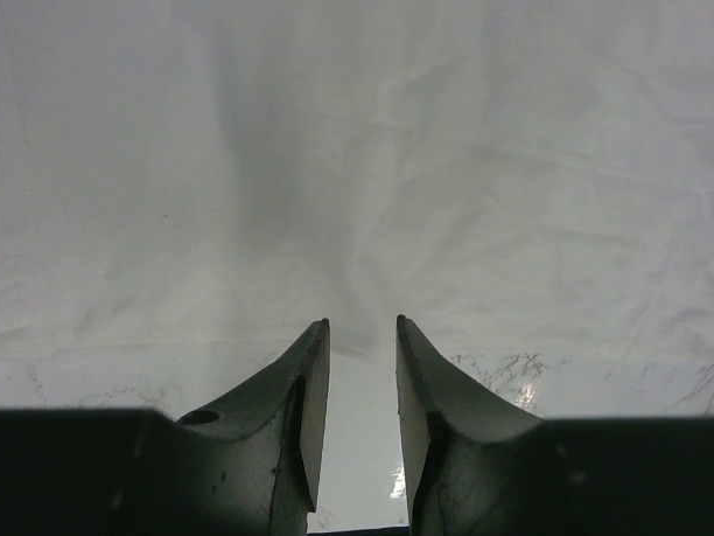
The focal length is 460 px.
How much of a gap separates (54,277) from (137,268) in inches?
1.11

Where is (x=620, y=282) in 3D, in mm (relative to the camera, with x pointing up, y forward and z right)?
(-7, 235, 138)

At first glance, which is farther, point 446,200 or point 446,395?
point 446,200

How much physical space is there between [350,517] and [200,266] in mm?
184

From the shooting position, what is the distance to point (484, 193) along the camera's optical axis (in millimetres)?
193

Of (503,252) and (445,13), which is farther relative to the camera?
(503,252)

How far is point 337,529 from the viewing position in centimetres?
27.1

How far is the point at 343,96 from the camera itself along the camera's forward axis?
162mm

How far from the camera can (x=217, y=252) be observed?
0.177 meters

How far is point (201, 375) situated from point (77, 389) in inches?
1.92

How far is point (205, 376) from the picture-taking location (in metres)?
0.200

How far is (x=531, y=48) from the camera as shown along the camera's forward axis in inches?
6.69

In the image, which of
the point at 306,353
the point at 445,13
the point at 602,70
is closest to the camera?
the point at 306,353

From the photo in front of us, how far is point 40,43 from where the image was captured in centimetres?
13.5

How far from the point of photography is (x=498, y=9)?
0.161m

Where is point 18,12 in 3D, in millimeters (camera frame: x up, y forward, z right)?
(72, 131, -96)

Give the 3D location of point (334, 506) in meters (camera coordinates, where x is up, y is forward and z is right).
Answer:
(-0.137, 0.261, -0.013)

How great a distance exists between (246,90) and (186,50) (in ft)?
0.070

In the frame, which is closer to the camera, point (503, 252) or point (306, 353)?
point (306, 353)

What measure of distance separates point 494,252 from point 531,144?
0.163 feet

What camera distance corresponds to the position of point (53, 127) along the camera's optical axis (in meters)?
0.145

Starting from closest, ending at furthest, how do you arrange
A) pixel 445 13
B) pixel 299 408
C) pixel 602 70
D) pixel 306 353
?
pixel 299 408 → pixel 306 353 → pixel 445 13 → pixel 602 70

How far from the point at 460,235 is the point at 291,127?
3.35 inches
